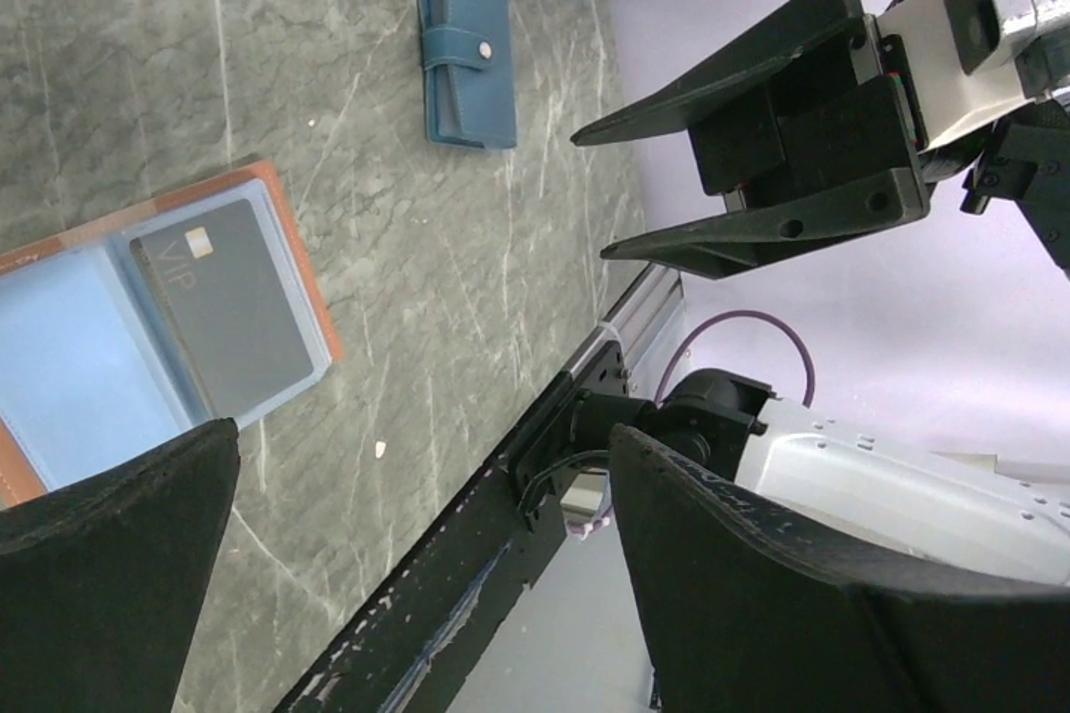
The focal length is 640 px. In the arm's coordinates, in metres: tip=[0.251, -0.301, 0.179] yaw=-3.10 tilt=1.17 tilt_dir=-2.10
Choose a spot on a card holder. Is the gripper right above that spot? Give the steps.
Card holder: at (468, 67)
Where the gripper would land: (113, 403)
Error right in the image ≈ 0.192 m
Error up in the image ≈ 0.193 m
Image right, in the arm's axes = (cos(yaw), sin(yaw)) = (cos(-3.10), sin(-3.10)) = (-0.999, -0.042)
Image up, in the arm's axes = (-sin(yaw), cos(yaw)) = (0.042, -0.999)
Move = error right * image right + error up * image up = 0.192 * (-0.999, -0.042) + 0.193 * (0.042, -0.999) = (-0.184, -0.201) m
Target = tip + move = (0.251, -0.301) + (-0.184, -0.201) = (0.067, -0.502) m
Length of the move = sqrt((-0.184)^2 + (-0.201)^2) = 0.273 m
Lined up (within 0.02 m)? 0.273 >= 0.02, so no
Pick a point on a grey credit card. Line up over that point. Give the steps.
Grey credit card: at (205, 260)
Where the gripper would land: (113, 403)
Error right in the image ≈ 0.031 m
Error up in the image ≈ 0.058 m
Image right, in the arm's axes = (cos(yaw), sin(yaw)) = (cos(-3.10), sin(-3.10)) = (-0.999, -0.042)
Image up, in the arm's axes = (-sin(yaw), cos(yaw)) = (0.042, -0.999)
Move = error right * image right + error up * image up = 0.031 * (-0.999, -0.042) + 0.058 * (0.042, -0.999) = (-0.029, -0.059) m
Target = tip + move = (0.251, -0.301) + (-0.029, -0.059) = (0.222, -0.360) m
Length of the move = sqrt((-0.029)^2 + (-0.059)^2) = 0.066 m
Lined up to begin with (within 0.02 m)? 0.066 >= 0.02, so no
